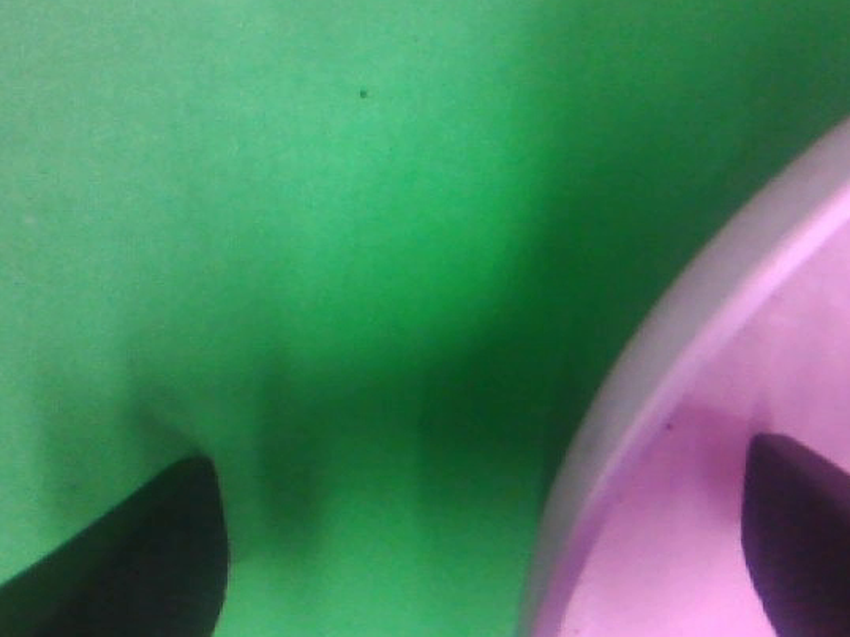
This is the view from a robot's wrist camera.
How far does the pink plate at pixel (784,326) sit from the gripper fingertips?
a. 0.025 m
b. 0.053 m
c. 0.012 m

b.

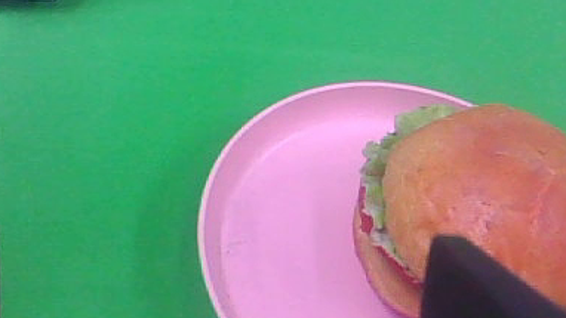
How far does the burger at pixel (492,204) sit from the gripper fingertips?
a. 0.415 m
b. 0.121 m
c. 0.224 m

c.

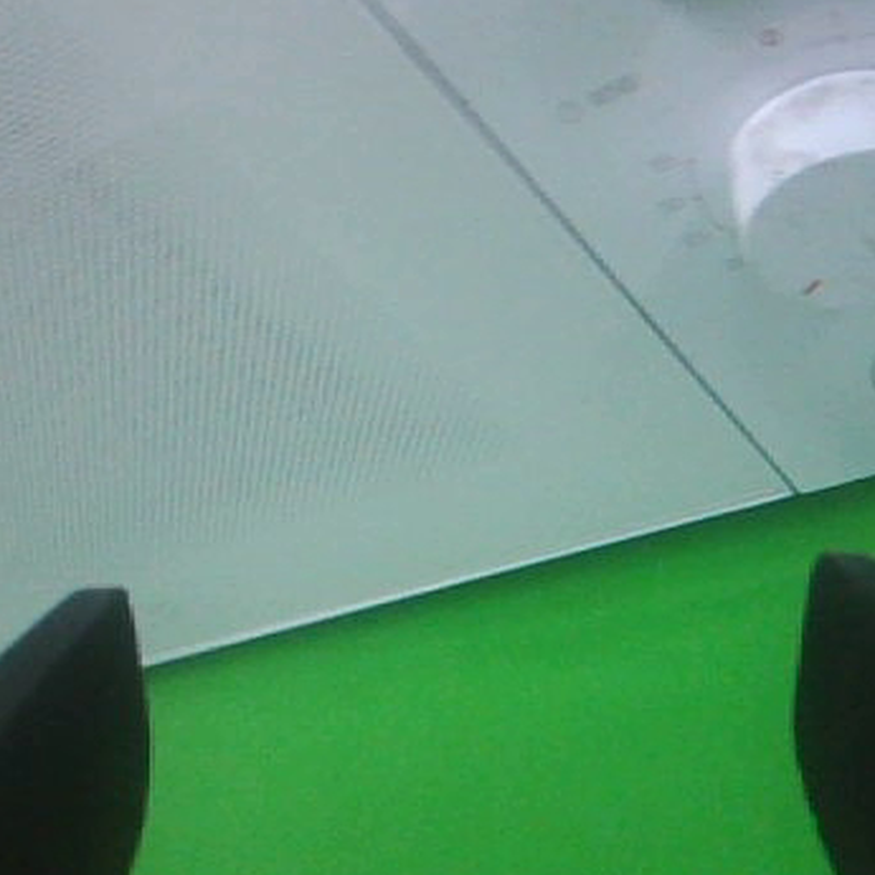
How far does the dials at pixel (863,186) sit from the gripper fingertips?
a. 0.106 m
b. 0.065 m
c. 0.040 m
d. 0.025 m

a.

